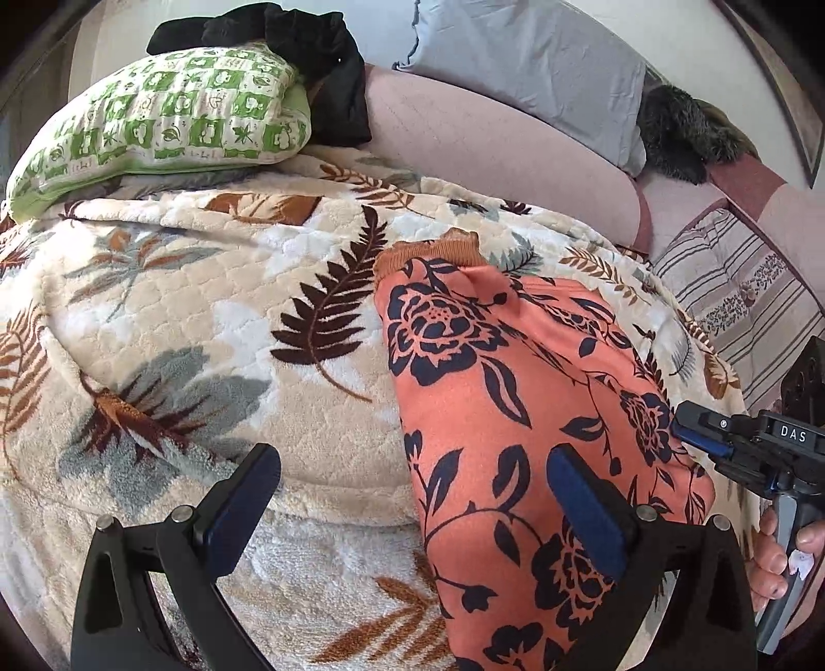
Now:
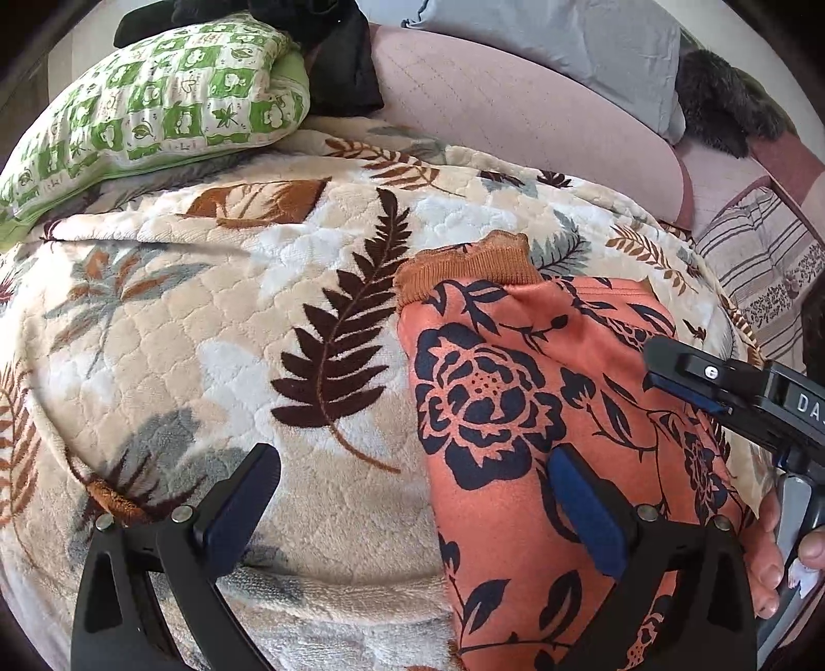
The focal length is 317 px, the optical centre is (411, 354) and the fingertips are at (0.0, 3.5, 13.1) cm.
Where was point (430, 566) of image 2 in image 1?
[395, 479]
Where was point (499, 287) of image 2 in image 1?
[453, 264]
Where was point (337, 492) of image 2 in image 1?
[319, 412]
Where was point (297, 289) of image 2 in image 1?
[295, 272]
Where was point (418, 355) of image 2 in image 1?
[388, 305]
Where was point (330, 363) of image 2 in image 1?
[319, 323]
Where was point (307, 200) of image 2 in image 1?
[304, 210]
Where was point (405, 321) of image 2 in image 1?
[380, 289]
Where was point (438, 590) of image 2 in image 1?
[402, 496]
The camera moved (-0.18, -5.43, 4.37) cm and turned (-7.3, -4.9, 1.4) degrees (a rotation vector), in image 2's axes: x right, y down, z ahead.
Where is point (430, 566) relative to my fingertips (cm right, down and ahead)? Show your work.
In image 1: (395, 479)
Lens distortion: too large to triangulate
Estimated depth ≈ 12.7 cm
Right of the camera ≈ 0.9 cm
Down from the camera ≈ 10.1 cm
Offset = (right, down, depth) - fingertips = (0.9, 10.1, 12.7) - (0.0, 3.5, 13.1) = (0.9, 6.6, -0.4) cm
Between the fingers? no
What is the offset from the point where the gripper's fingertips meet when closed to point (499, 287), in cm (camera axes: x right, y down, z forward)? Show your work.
In image 1: (453, 264)
Lens distortion: small
Corrected for the turn = (453, 264) rotated by (7.3, 4.9, -1.4) degrees = (481, 215)
Disparity in y = 215 - 287 = -72 px
Pixels from centre = 215 - 354 = -139 px
Depth = (focal length · move down - pixels from centre · move ahead) / disparity = (317 · (-5.43) - (-139) · 4.37) / (-72) = (-1721.31 - (-607.43)) / (-72) = -1113.88 / (-72) = 15.5 cm
Right of the camera ≈ 4.5 cm
Down from the camera ≈ -3.4 cm
Offset = (right, down, depth) - fingertips = (4.5, -3.4, 15.5) - (0.0, 3.5, 13.1) = (4.5, -6.9, 2.4) cm
Between the fingers? no
